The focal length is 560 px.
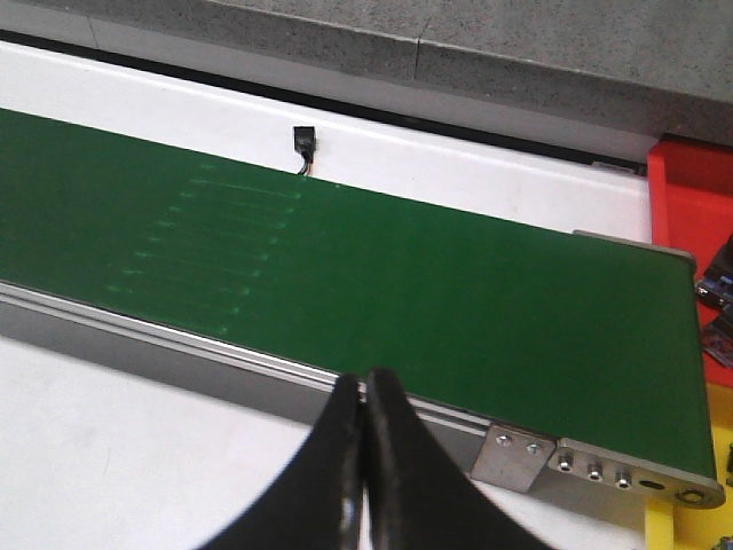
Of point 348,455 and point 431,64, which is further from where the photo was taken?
point 431,64

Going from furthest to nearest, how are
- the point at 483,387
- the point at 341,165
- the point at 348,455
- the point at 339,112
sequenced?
the point at 339,112 > the point at 341,165 > the point at 483,387 > the point at 348,455

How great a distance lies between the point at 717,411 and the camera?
35.9 cm

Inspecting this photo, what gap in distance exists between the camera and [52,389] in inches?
14.52

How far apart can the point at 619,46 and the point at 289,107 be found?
1.020ft

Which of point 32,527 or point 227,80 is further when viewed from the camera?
point 227,80

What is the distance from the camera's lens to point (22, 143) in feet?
1.38

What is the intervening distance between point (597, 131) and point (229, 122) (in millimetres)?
349

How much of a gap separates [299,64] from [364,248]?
0.899 ft

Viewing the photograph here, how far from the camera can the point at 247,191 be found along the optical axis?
394mm

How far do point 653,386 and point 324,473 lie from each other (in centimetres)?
28.0

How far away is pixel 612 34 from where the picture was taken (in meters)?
0.50

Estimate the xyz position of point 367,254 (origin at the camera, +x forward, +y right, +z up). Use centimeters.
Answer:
(35.9, 0.3, 0.4)

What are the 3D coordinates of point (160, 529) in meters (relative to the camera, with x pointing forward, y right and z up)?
(0.315, -0.112, -0.148)

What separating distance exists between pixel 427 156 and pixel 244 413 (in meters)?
0.30

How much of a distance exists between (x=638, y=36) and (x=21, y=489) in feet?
1.90

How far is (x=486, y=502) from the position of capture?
0.07 meters

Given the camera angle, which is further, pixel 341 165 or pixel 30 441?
pixel 341 165

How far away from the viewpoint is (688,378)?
0.31m

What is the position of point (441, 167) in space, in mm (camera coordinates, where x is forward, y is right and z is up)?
(524, 73, 87)

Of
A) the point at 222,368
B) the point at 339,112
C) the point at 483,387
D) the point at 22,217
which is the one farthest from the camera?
the point at 339,112

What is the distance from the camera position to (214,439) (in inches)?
13.75

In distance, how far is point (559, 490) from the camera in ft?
1.10
